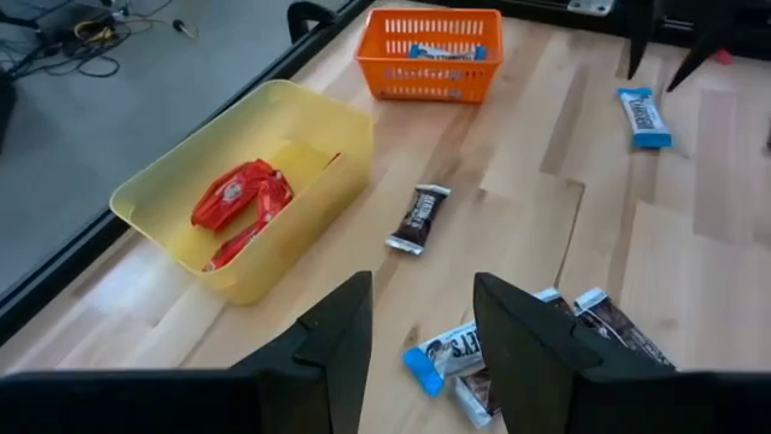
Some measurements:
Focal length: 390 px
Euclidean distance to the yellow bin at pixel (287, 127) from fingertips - 33.0 cm
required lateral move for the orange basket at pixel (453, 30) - Right
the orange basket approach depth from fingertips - 41.9 cm
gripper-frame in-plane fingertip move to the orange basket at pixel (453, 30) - Right: 6.6 cm / up: 11.1 cm
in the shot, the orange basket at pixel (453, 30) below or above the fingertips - Above
